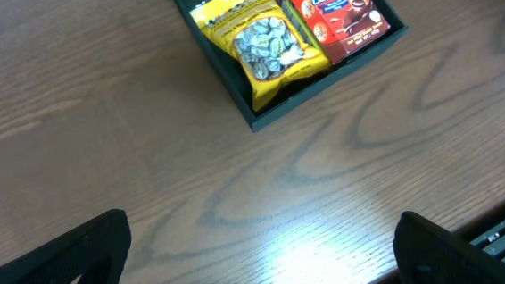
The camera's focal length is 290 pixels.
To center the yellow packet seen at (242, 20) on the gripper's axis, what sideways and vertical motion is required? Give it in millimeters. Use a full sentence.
The alignment correction needed for the yellow packet seen at (242, 20) in gripper coordinates is 21mm to the left and 29mm up.

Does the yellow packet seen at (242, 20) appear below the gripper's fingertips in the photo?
No.

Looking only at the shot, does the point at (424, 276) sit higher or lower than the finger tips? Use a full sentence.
The point at (424, 276) is lower in the shot.

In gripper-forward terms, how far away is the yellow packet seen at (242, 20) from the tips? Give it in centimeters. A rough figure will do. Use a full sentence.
The gripper's remaining advance to be level with the yellow packet seen at (242, 20) is 30cm.

